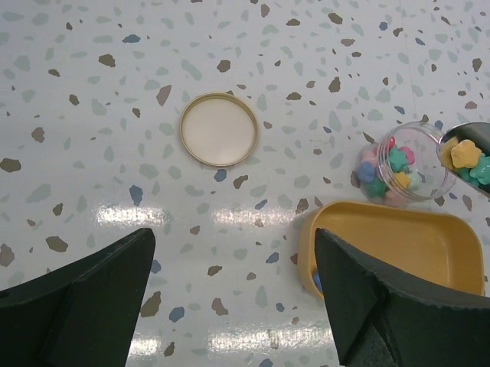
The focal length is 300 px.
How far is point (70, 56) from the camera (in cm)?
32.5
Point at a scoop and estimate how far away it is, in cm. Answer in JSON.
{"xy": [475, 131], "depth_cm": 24.1}
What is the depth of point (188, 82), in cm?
34.1
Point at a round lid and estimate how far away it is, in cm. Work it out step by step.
Location: (218, 124)
Opposite edges: (180, 129), (257, 129)
Size in the image = 257 - 180 = 77 px
Real size ≈ 8.6 cm
Distance = focal length * real size / size in the image = 300 * 8.6 / 77 = 33.5 cm
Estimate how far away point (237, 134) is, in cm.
33.5
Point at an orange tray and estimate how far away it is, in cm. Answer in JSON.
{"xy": [434, 246], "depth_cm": 34.5}
